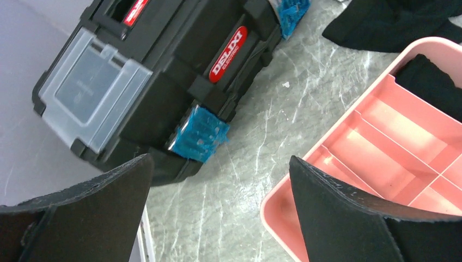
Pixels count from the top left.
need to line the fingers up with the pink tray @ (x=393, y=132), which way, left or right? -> right
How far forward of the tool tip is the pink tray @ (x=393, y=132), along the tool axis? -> 13.6 centimetres
